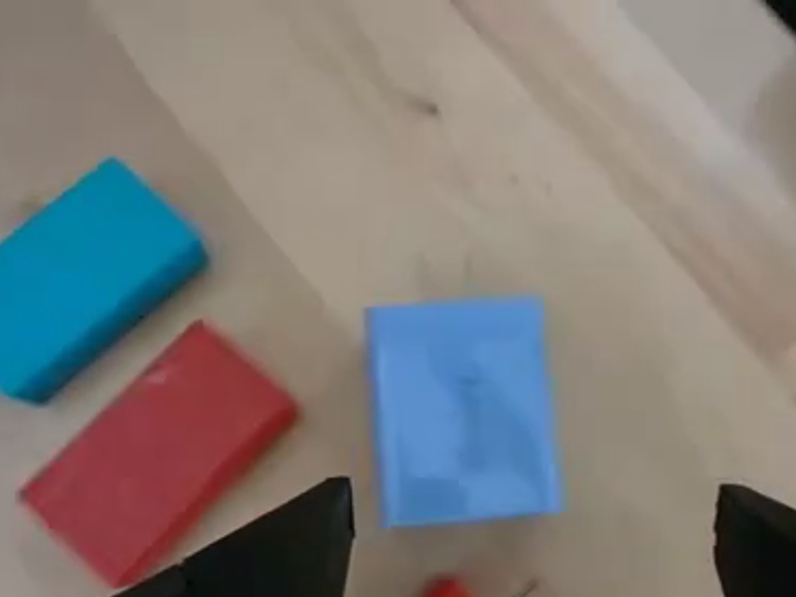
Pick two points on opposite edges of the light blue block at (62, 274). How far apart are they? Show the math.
Actual size ≈ 3.7 cm
Endpoints: (22, 227), (116, 337)
Size in pixels = √((116 − 22)² + (337 − 227)²) = 145 px
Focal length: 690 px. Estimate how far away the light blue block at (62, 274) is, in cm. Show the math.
Distance = focal length × actual size ÷ size in pixels = 690 × 3.7 ÷ 145 = 17.6 cm
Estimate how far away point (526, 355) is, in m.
0.178
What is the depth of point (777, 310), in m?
0.220
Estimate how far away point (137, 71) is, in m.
0.214
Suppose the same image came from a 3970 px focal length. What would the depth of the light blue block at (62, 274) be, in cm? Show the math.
Distance = focal length × actual size ÷ size in pixels = 3970 × 3.7 ÷ 145 = 101.3 cm
